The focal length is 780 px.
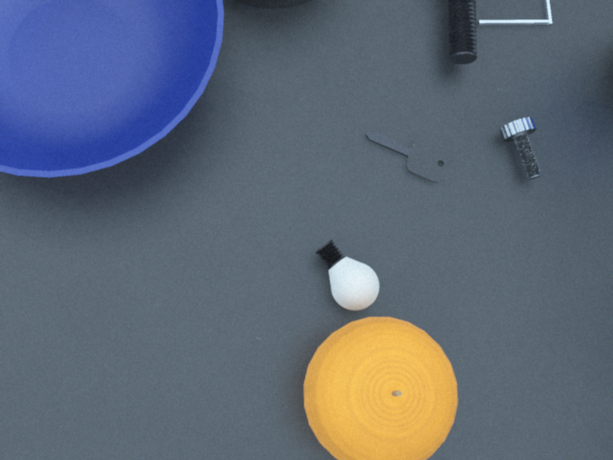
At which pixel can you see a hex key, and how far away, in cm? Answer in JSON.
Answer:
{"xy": [521, 21], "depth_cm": 46.5}

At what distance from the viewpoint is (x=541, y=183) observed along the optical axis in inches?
17.64

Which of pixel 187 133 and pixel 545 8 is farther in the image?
pixel 545 8

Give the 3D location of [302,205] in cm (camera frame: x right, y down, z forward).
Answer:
(-0.2, -1.3, 43.2)

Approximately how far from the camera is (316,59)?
45.1 centimetres

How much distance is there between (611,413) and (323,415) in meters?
0.17

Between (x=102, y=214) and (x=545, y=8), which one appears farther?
(x=545, y=8)

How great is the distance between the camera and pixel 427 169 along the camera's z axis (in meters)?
0.44

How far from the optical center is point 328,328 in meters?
0.42

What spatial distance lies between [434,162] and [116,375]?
0.21 m

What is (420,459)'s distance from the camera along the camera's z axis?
36.1 centimetres

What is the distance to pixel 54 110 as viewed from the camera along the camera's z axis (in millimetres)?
426

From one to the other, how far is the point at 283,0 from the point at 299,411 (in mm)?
229

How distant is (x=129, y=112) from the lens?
1.400ft

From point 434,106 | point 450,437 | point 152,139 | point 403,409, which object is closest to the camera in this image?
point 403,409

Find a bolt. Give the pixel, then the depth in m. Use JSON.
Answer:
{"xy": [523, 143], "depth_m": 0.439}

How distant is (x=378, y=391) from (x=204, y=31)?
206 millimetres

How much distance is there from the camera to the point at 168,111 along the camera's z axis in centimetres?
40.8

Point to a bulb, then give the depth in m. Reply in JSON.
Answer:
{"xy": [349, 279], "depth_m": 0.401}

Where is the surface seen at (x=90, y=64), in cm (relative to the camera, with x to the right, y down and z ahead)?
(-12.0, -9.2, 43.3)
